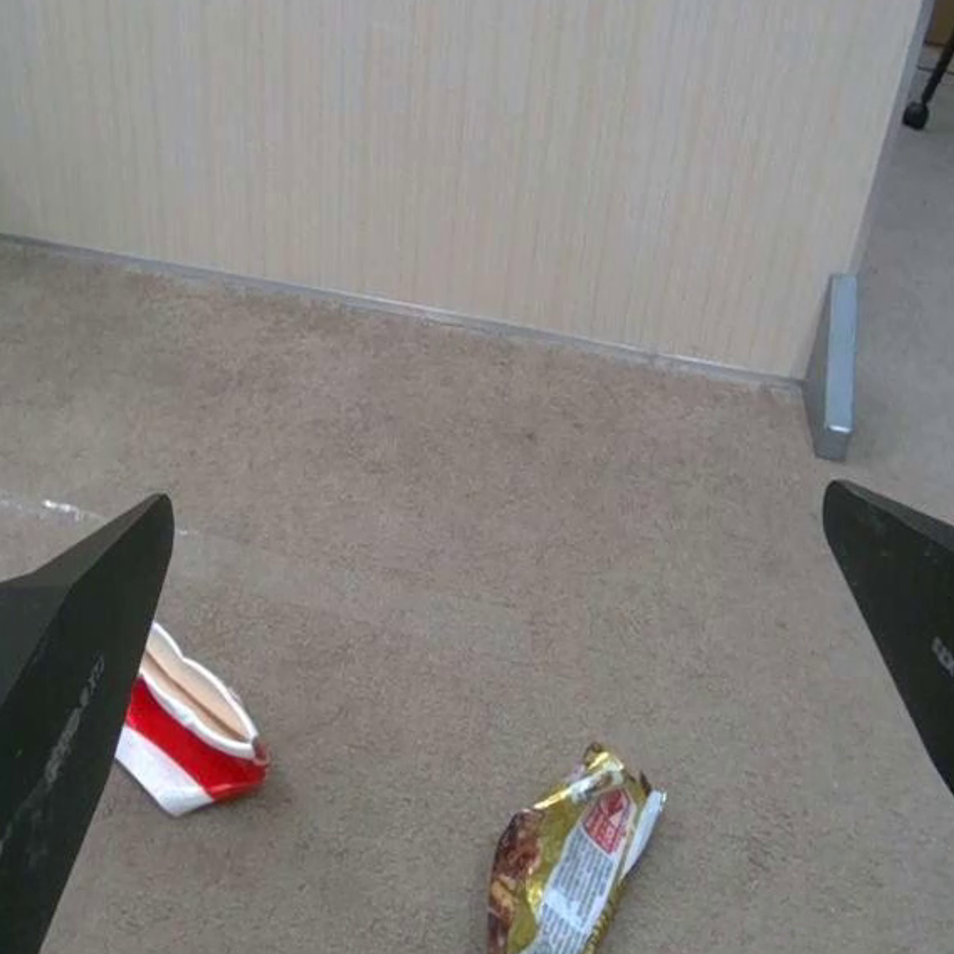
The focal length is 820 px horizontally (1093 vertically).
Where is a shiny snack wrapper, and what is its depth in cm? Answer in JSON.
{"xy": [560, 894], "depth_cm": 47.0}
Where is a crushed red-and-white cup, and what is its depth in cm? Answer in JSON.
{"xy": [182, 726], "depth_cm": 47.7}
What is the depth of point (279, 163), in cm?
100.9
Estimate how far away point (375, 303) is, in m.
1.058
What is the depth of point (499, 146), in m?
0.959
